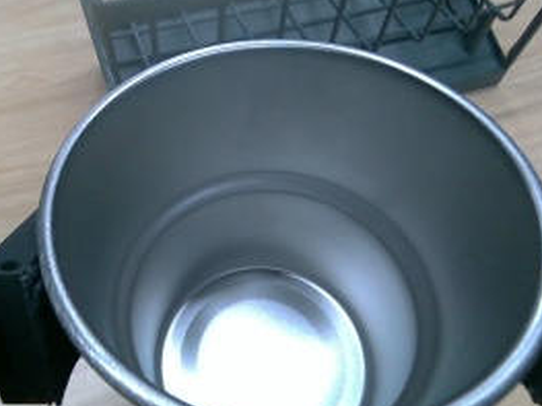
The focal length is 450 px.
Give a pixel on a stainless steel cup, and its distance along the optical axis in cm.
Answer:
(301, 256), 13.3 cm

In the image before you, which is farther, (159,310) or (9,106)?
(9,106)

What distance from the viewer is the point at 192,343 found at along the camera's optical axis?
12.1cm

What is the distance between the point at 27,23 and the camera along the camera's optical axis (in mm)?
281

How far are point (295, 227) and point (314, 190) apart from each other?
1.3 centimetres

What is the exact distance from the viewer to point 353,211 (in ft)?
0.39

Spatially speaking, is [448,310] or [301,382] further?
[301,382]

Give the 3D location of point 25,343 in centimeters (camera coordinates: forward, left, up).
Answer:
(6.9, 4.0, -2.3)

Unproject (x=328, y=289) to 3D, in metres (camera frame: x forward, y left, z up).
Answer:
(0.133, -0.017, -0.025)

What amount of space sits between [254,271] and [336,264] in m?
0.03

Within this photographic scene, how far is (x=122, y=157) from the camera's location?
0.294ft

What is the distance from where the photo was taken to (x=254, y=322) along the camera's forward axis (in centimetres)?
12.7

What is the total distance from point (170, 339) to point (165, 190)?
0.04 meters

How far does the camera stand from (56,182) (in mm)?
73

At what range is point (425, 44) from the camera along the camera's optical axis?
27.1cm

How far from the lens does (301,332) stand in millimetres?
126

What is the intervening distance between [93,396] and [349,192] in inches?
5.34

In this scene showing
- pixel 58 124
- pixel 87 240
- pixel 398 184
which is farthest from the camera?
pixel 58 124
